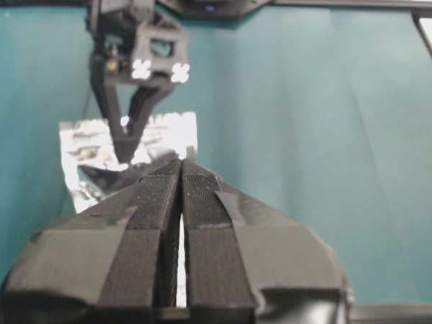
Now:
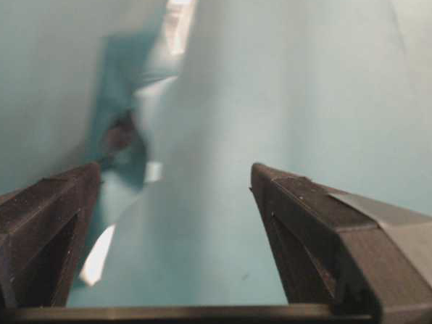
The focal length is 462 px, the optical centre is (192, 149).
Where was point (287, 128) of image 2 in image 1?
[288, 193]
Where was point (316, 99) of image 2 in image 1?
[305, 172]
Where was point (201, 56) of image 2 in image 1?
[232, 161]
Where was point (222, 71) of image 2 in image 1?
[246, 167]
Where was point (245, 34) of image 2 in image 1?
[257, 141]
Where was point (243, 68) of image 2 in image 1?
[258, 163]
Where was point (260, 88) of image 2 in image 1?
[269, 173]
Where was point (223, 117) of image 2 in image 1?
[250, 194]
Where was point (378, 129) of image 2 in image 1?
[346, 182]
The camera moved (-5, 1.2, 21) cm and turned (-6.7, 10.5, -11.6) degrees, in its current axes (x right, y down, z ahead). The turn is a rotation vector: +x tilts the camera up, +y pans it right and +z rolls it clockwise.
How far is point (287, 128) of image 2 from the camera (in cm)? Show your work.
In image 1: (288, 193)
Lens distortion: small
With the camera's turn undone = (288, 193) rotated by (6.7, -10.5, 11.6) degrees = (197, 148)
Disparity in x = 197 − 287 = -90 px
Pixels from centre = 197 − 192 = 5 px
Depth = (focal length × move right − pixels from centre × move ahead) ÷ disparity = (462 × (-5) − 5 × 21) ÷ (-90) = (-2310 − 105) ÷ (-90) = -2415 ÷ (-90) = 26.8 cm
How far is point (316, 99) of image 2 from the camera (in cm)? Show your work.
In image 1: (305, 172)
Lens distortion: small
With the camera's turn undone = (305, 172) rotated by (6.7, -10.5, 11.6) degrees = (217, 131)
Disparity in x = 217 − 316 = -99 px
Pixels from centre = 217 − 192 = 25 px
Depth = (focal length × move right − pixels from centre × move ahead) ÷ disparity = (462 × (-5) − 25 × 21) ÷ (-99) = (-2310 − 525) ÷ (-99) = -2835 ÷ (-99) = 28.6 cm
